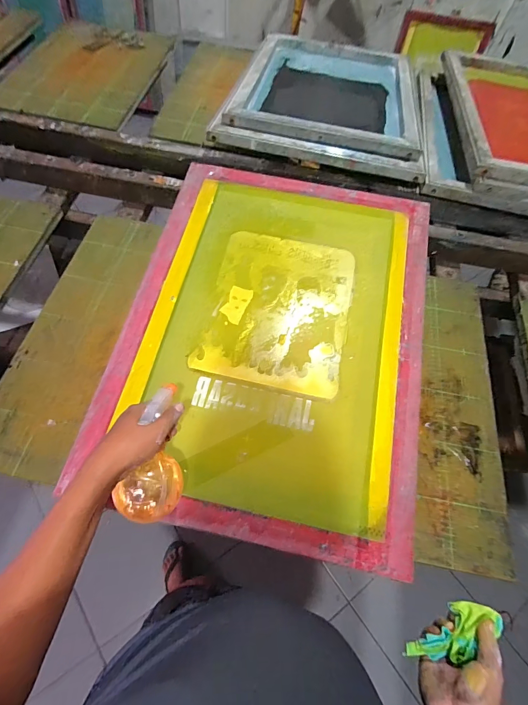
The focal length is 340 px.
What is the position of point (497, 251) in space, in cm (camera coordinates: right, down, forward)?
(50.3, -21.1, 79.5)

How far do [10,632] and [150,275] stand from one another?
21.35 inches

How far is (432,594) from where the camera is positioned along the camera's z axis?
3.801ft

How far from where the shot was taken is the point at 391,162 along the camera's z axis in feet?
2.844

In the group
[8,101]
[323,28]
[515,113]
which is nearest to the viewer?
[8,101]

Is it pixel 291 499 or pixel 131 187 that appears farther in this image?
pixel 131 187

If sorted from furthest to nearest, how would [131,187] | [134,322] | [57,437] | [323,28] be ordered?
[323,28]
[131,187]
[134,322]
[57,437]

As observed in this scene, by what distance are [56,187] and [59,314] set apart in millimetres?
399

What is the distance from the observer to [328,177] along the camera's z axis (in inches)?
34.74

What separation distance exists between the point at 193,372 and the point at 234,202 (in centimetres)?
37.9

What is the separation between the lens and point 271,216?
0.725m

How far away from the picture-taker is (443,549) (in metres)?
0.507

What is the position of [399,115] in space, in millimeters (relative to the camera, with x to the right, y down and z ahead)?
(347, -601, 974)

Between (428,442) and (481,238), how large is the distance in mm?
503

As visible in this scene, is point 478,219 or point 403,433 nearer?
point 403,433

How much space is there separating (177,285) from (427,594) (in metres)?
1.328

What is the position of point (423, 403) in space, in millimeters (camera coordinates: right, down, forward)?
(288, 96, 633)

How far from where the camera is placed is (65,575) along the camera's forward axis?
31.2 cm

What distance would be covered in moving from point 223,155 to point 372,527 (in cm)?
87.9

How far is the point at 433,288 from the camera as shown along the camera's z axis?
0.785 metres

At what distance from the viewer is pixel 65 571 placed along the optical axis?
0.312 m

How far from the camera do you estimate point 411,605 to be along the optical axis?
1140mm
